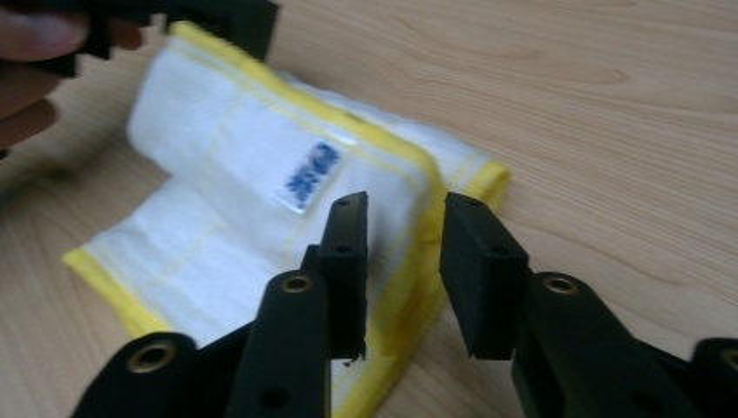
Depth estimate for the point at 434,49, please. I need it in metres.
Estimated at 0.217 m.

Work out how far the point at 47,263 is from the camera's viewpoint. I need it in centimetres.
Looks like 17.6 cm.

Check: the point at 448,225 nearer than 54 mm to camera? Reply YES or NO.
NO.

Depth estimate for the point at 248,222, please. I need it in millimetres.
Close to 139 mm.

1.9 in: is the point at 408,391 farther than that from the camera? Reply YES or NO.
YES.

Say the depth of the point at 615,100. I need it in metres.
Its depth is about 0.171 m.

